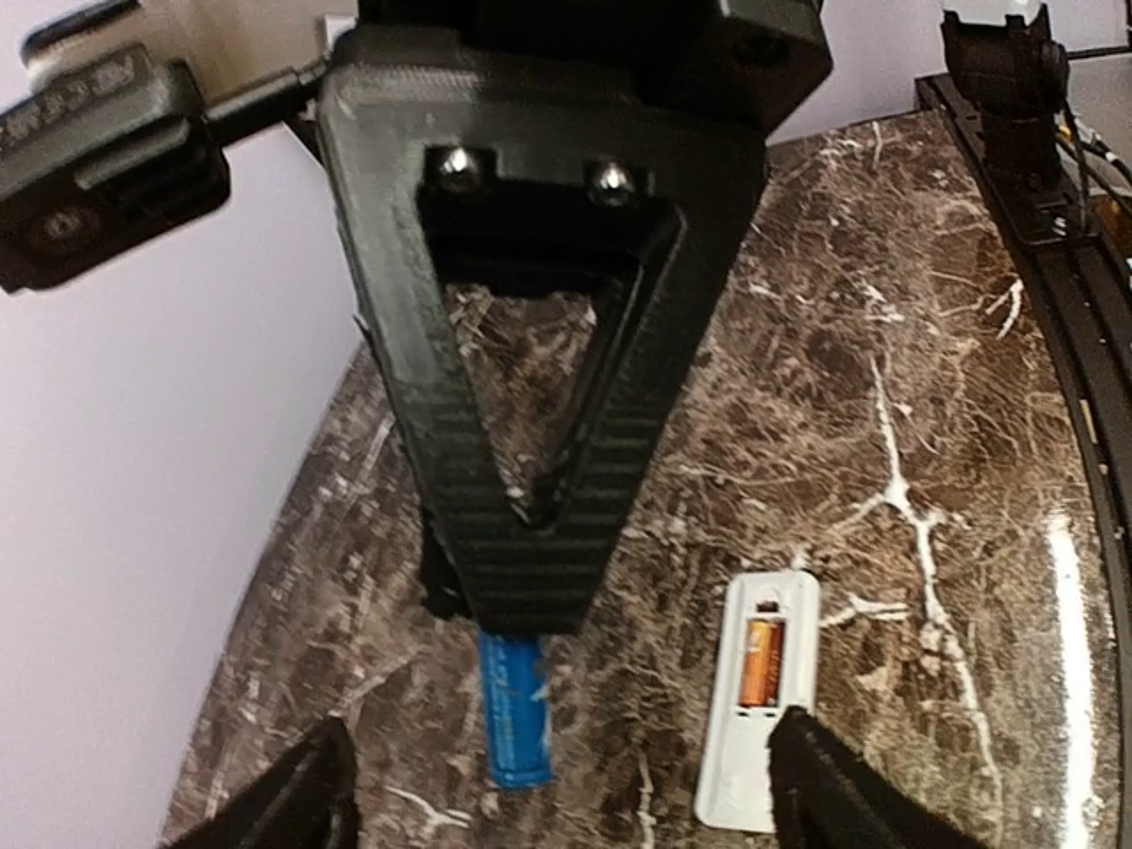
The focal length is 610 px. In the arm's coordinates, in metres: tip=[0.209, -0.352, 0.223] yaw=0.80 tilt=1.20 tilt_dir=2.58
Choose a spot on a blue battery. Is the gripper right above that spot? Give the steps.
Blue battery: pixel (517, 690)
Going straight down, the gripper lands at: (565, 748)
Offset right in the picture ≈ 0.002 m
Offset up in the picture ≈ 0.005 m
Picture right, in the arm's axes = (cos(yaw), sin(yaw)) = (cos(0.80), sin(0.80)) = (0.697, 0.717)
Picture up, in the arm's axes = (-sin(yaw), cos(yaw)) = (-0.717, 0.697)
Move = offset right * picture right + offset up * picture up = 0.002 * (0.697, 0.717) + 0.005 * (-0.717, 0.697) = (-0.002, 0.005) m
Goal = tip + move = (0.209, -0.352) + (-0.002, 0.005) = (0.207, -0.347) m
Distance to move = sqrt((-0.002)^2 + 0.005^2) = 0.005 m
Lined up (within 0.02 m)? 0.005 < 0.02, so yes
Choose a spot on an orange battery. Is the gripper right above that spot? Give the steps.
Orange battery: pixel (764, 632)
Going straight down, the gripper lands at: (565, 748)
Offset right in the picture ≈ 0.008 m
Offset up in the picture ≈ 0.088 m
Picture right, in the arm's axes = (cos(yaw), sin(yaw)) = (cos(0.80), sin(0.80)) = (0.697, 0.717)
Picture up, in the arm's axes = (-sin(yaw), cos(yaw)) = (-0.717, 0.697)
Move = offset right * picture right + offset up * picture up = 0.008 * (0.697, 0.717) + 0.088 * (-0.717, 0.697) = (-0.058, 0.067) m
Goal = tip + move = (0.209, -0.352) + (-0.058, 0.067) = (0.151, -0.285) m
Distance to move = sqrt((-0.058)^2 + 0.067^2) = 0.089 m
Lined up (within 0.02 m)? 0.089 >= 0.02, so no
